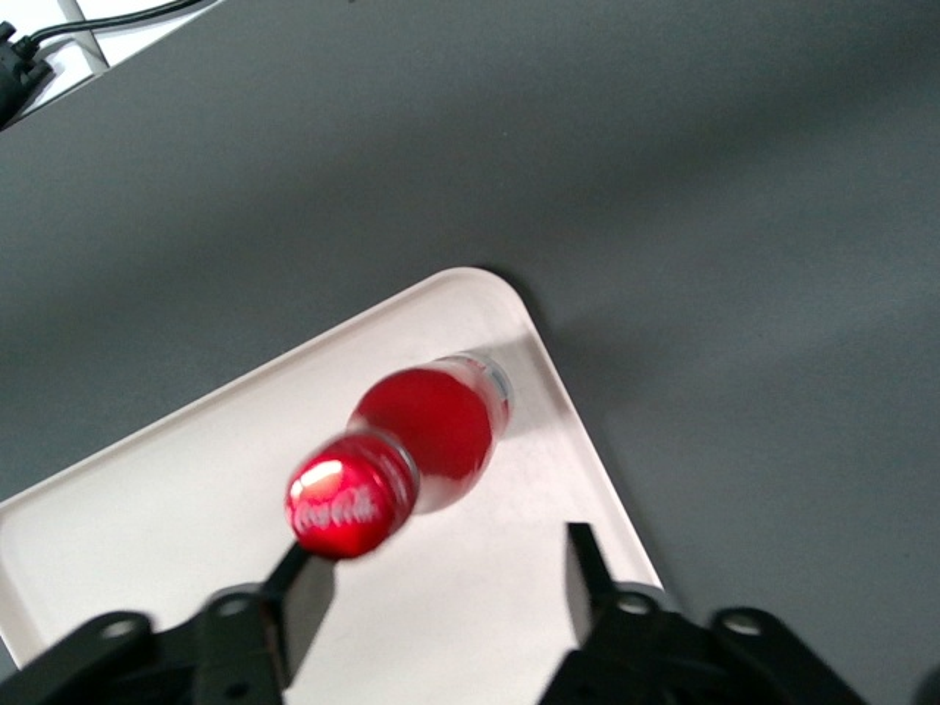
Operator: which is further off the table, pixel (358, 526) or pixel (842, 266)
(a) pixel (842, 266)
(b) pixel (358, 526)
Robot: b
